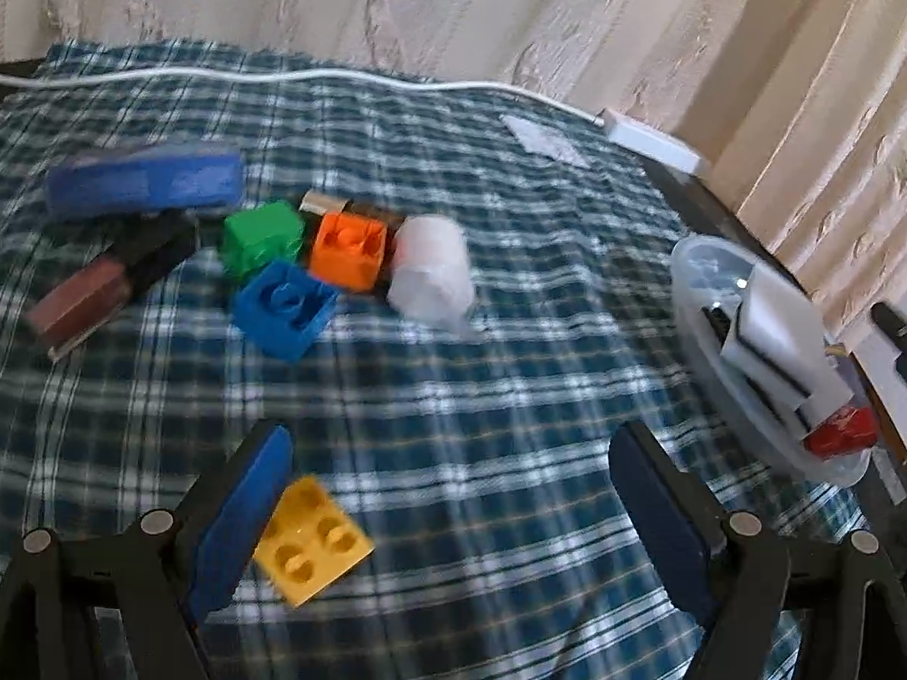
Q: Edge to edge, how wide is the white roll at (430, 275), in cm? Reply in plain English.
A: The white roll at (430, 275) has a width of 3.7 centimeters.
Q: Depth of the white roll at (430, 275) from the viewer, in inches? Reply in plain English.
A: Seen from the camera, the white roll at (430, 275) lies at a depth of 7.9 inches.
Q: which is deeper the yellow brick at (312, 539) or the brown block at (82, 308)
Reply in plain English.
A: Comparing the brown block at (82, 308) and the yellow brick at (312, 539), the more distant object is the brown block.
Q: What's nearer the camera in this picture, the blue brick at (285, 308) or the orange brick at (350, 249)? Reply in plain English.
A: Out of the blue brick at (285, 308) and the orange brick at (350, 249), closest to the camera is the blue brick.
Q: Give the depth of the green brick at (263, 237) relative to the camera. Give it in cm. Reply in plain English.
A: The green brick at (263, 237) sits 18.7 centimeters from the camera.
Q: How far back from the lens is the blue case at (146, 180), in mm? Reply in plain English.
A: From where the picture was taken, the blue case at (146, 180) is about 178 millimeters away.
